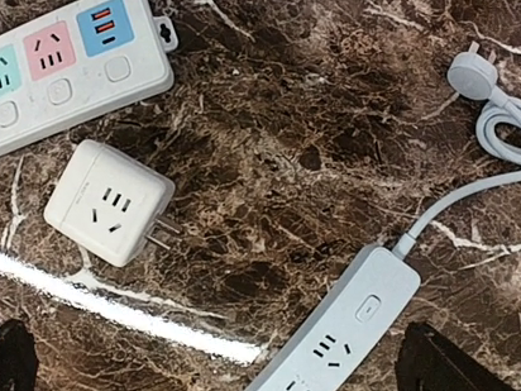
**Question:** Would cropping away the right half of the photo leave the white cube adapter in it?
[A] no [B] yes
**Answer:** B

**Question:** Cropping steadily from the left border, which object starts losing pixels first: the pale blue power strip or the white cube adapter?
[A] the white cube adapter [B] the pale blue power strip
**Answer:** A

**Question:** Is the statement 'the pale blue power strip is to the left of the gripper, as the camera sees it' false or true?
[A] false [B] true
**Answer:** A

